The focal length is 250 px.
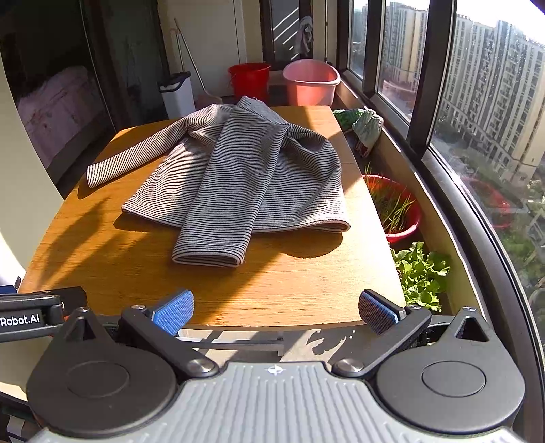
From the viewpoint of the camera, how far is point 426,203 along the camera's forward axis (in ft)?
2.624

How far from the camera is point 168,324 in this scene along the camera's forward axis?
0.104 meters

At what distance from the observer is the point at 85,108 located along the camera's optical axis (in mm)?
1383

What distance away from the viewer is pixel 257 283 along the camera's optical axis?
0.936ft

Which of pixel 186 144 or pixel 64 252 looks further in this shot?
pixel 186 144

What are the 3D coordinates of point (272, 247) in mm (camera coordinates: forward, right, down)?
(316, -4, 17)

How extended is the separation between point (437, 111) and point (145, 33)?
6.859 feet

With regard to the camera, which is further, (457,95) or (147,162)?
(457,95)

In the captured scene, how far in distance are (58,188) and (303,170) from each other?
1728mm

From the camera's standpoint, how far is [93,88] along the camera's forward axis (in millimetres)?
1413

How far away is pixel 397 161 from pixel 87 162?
1914mm

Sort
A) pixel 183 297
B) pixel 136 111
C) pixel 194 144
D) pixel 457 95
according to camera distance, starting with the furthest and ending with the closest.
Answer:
pixel 136 111 > pixel 457 95 > pixel 194 144 > pixel 183 297

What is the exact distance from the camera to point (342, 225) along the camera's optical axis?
0.311 m

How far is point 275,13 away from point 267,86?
26.57 inches

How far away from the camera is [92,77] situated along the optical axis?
4.467ft

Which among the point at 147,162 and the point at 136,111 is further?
the point at 136,111

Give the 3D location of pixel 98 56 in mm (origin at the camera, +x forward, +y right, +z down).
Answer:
(879, -965, -966)

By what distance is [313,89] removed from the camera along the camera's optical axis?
1.422 m

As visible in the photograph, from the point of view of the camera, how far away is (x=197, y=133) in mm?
479

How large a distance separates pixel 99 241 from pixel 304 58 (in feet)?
6.791

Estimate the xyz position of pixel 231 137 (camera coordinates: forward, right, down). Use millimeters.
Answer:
(442, -81, -176)

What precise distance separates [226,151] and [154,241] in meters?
0.198

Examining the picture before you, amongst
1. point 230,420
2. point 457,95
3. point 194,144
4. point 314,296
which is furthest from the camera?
point 457,95
